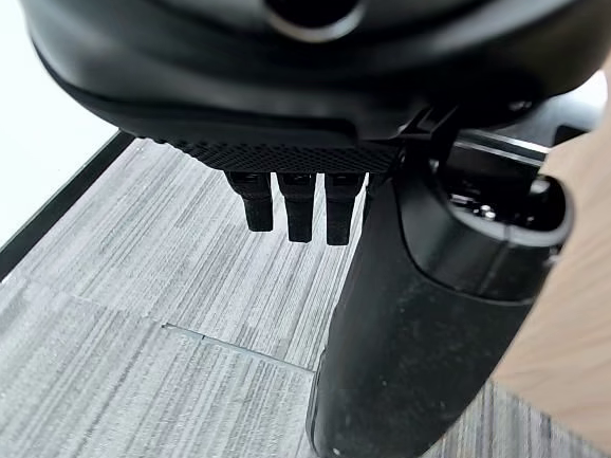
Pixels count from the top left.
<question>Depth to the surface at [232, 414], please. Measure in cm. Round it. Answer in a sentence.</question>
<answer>Measured from the camera, the surface at [232, 414] is 52 cm away.</answer>
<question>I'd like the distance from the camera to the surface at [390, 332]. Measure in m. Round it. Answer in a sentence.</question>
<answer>The distance between the lens and the surface at [390, 332] is 0.07 m.</answer>
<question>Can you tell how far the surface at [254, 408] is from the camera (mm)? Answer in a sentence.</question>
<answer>The distance from the camera to the surface at [254, 408] is 520 mm.</answer>
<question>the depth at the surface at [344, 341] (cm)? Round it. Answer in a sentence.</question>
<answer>From where the picture was taken, the surface at [344, 341] is about 8 cm away.</answer>
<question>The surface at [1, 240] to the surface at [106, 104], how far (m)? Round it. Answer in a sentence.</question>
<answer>The estimated distance from the surface at [106, 104] to the surface at [1, 240] is 0.79 m.</answer>
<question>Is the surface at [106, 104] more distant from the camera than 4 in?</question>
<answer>no</answer>
